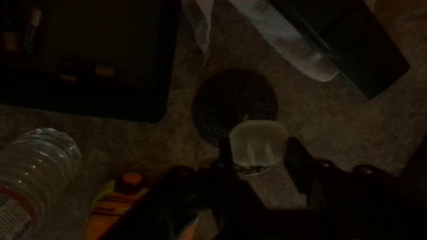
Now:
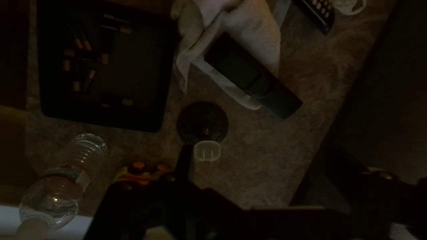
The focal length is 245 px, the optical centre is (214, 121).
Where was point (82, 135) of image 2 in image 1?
[38, 131]
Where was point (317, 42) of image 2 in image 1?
out of view
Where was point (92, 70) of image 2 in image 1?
[37, 10]
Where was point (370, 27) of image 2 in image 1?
out of view
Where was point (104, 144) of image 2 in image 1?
[74, 145]
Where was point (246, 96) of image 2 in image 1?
[313, 55]
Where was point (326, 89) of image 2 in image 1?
out of view
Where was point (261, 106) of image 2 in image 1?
[336, 73]
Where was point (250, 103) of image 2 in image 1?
[318, 69]
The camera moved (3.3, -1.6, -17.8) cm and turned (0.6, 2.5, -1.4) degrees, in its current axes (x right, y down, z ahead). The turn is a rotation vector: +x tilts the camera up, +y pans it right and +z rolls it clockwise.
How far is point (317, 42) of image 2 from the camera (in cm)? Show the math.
Match in image 1: out of view, so can't triangulate
Depth ~ 41.2 cm
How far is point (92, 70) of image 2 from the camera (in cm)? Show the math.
Match in image 1: (37, 10)
Lens distortion: small
Without the rotation = (37, 10) rotated by (-0.6, -2.5, 1.4) degrees = (24, 5)
Shift in x = 24 - 92 = -68 px
Pixels from centre = 24 - 214 = -190 px
Depth = (focal length * move right - pixels from centre * move ahead) / shift = (245 * 3.3 - (-190) * (-17.8)) / (-68) = (808.5 - 3382) / (-68) = -2573.5 / (-68) = 37.8 cm
